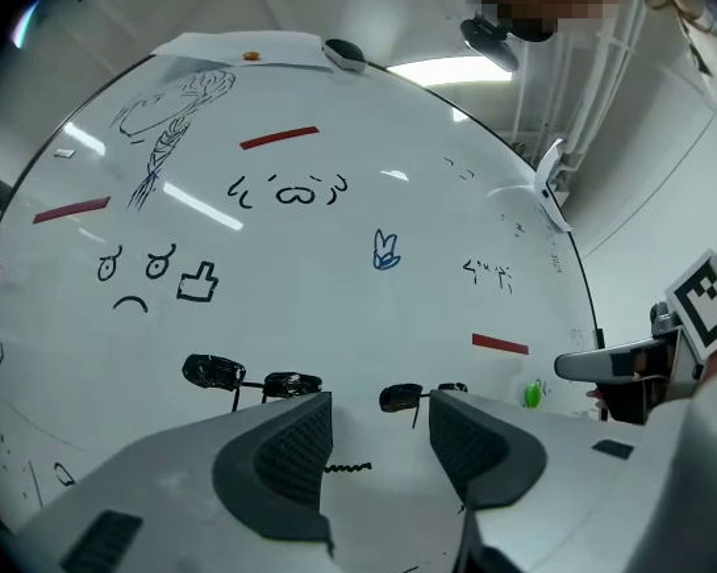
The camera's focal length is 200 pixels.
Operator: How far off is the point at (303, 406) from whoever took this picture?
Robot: 74 mm.
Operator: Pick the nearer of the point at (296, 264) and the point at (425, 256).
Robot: The point at (296, 264).
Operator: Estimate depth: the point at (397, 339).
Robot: 135 mm.
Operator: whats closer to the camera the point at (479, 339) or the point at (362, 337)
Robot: The point at (362, 337).
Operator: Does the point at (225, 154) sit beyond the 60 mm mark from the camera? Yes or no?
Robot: Yes.
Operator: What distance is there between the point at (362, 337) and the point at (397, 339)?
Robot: 27 mm.
